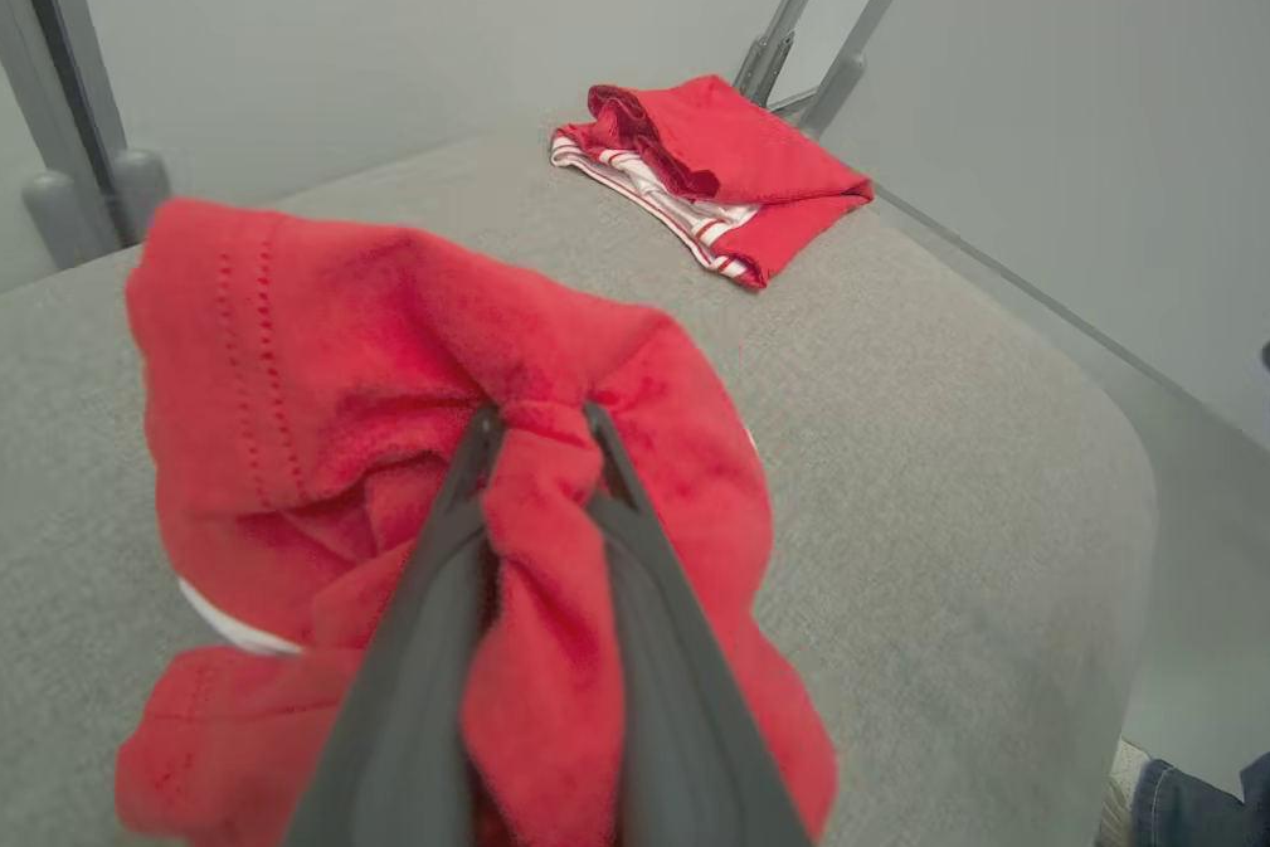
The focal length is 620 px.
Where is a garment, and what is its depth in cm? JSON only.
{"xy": [723, 170], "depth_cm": 38.9}
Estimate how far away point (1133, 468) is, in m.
0.363
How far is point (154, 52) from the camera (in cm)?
47.4
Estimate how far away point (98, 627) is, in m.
0.191
